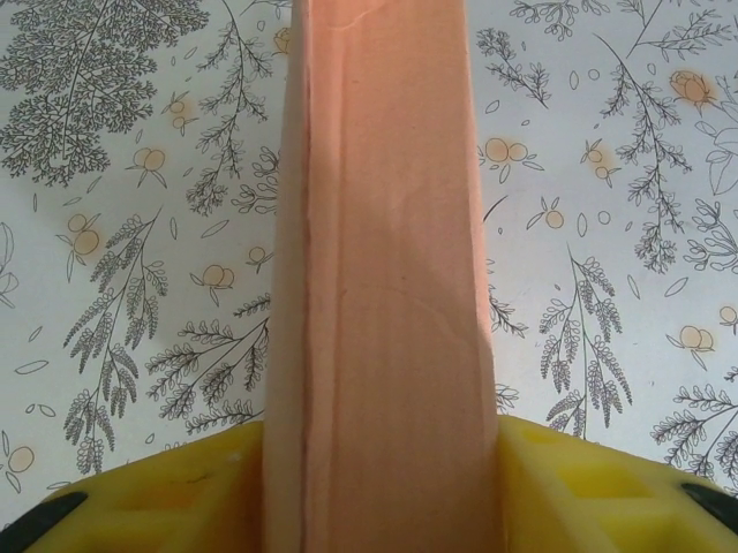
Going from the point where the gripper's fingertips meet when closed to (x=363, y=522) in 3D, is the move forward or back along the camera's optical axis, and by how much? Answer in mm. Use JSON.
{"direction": "back", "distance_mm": 26}

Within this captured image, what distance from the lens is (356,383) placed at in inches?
2.90

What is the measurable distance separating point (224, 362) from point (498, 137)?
0.16 metres

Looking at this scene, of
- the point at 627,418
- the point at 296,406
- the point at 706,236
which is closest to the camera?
the point at 296,406

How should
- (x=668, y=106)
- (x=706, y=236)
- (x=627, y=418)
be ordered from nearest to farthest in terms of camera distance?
(x=627, y=418), (x=706, y=236), (x=668, y=106)

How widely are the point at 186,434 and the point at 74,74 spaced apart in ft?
0.62

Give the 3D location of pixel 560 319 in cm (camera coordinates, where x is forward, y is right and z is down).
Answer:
(18.8, 7.9, 1.8)

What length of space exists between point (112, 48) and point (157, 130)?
2.29 inches

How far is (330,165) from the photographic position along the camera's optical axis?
0.276ft

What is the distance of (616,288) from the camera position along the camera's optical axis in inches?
7.55

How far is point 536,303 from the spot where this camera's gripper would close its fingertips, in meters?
0.12

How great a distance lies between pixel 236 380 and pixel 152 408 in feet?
0.11

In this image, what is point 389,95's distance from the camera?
92 millimetres

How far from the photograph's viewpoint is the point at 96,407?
0.18m

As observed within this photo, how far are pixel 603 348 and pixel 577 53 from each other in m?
0.15

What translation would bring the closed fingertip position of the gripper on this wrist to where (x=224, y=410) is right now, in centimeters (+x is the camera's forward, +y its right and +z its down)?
(8.3, -6.0, 1.8)

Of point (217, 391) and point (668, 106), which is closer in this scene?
point (217, 391)

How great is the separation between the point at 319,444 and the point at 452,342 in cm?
2.8

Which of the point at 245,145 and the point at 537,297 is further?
the point at 245,145

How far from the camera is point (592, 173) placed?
0.21m

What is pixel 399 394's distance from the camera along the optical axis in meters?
0.07

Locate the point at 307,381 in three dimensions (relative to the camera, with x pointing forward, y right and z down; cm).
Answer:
(7.2, -1.1, 1.7)

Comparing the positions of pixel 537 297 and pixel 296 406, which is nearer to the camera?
pixel 296 406

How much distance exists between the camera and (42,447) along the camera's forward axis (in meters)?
0.17

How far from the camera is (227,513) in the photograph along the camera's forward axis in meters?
0.07

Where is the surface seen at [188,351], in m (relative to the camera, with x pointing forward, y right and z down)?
(0.183, -0.075, 0.031)

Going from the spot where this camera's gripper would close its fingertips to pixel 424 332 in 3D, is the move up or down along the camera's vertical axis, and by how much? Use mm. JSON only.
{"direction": "up", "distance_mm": 25}
